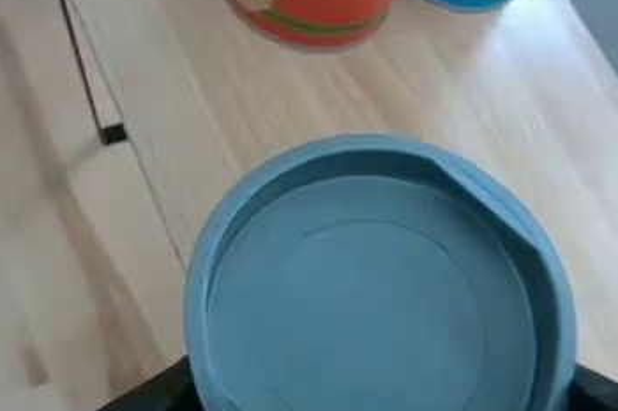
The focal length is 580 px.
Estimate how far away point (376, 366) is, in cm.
9.8
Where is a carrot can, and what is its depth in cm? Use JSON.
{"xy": [318, 9], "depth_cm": 19.5}
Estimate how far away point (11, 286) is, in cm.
30.3
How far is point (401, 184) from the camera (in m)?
0.104
